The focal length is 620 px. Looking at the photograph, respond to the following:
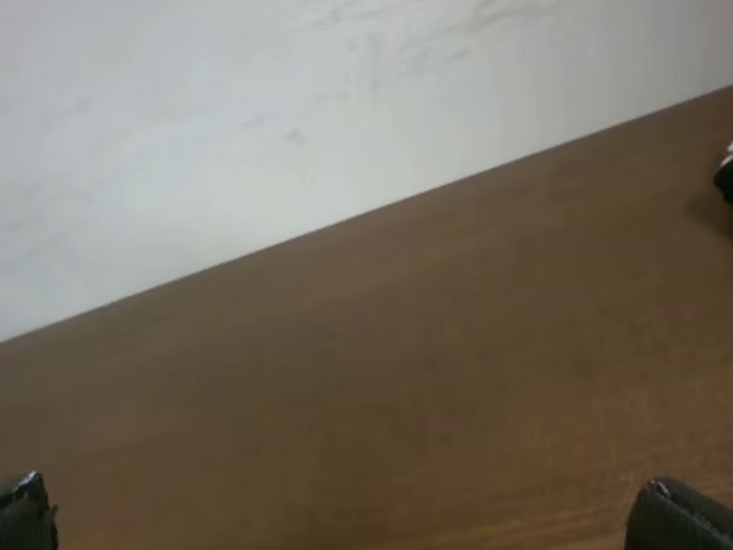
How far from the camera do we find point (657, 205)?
456 mm

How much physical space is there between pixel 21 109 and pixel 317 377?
15.79 inches

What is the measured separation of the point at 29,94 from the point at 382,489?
496 millimetres

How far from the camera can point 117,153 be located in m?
0.597

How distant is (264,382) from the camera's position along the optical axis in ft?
1.457

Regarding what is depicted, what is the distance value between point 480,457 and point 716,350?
0.441 feet

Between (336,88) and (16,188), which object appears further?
(16,188)

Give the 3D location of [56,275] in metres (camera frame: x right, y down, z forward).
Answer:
(-0.339, 0.001, 0.659)

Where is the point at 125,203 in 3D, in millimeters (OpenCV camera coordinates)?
(-247, -73, 622)

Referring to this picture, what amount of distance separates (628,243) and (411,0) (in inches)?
10.92

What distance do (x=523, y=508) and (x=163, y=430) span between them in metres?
0.267

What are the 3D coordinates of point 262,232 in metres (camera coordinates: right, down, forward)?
(-0.108, -0.044, 0.639)

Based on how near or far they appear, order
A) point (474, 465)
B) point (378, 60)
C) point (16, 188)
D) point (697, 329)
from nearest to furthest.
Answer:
point (474, 465) → point (697, 329) → point (378, 60) → point (16, 188)

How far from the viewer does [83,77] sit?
56.3 centimetres

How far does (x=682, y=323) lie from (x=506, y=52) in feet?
1.019

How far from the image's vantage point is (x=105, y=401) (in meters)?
0.499

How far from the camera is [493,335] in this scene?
399mm

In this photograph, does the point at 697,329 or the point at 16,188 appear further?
the point at 16,188

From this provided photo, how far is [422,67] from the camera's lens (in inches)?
22.22

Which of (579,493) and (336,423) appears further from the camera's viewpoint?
(336,423)

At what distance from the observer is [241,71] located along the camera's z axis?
563 millimetres

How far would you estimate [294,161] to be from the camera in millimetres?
604

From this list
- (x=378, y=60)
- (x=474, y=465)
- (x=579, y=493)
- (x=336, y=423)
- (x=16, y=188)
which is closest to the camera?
(x=579, y=493)
